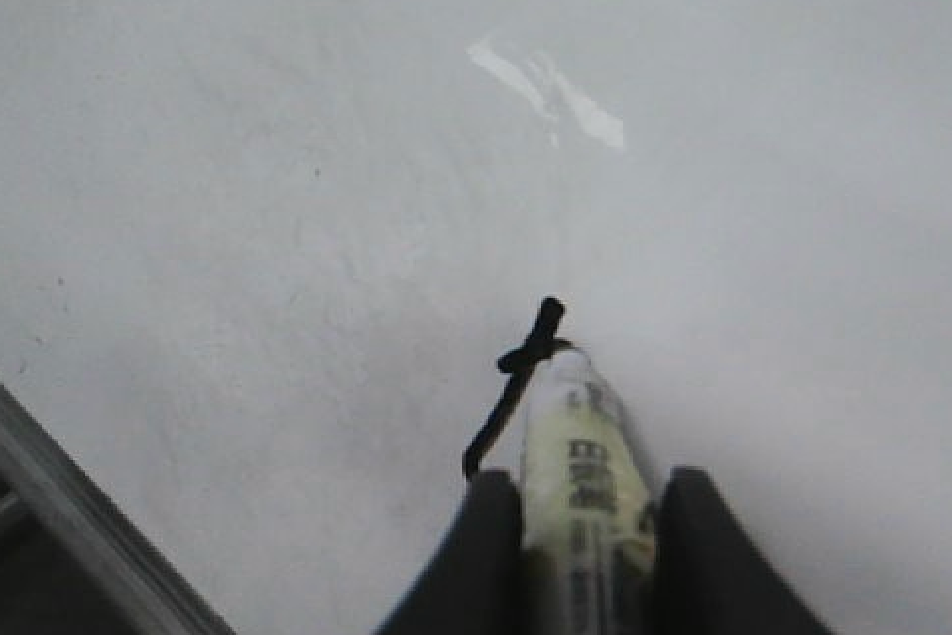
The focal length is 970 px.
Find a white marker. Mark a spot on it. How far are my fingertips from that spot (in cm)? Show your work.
Where the fingertips would meet: at (604, 550), depth: about 11.7 cm
White marker: at (588, 510), depth: about 10.1 cm
Ahead = object depth - fingertip depth = 10.1 - 11.7 = -1.6 cm
Right of the fingertips: about -0.2 cm
Down from the fingertips: about -0.8 cm
Distance = sqrt(ahead^2 + right^2 + down^2) = sqrt((-1.6)^2 + (-0.2)^2 + (-0.8)^2) = 1.8 cm
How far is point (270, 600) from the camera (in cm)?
23.5
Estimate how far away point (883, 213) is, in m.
0.159
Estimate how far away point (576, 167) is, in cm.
18.7
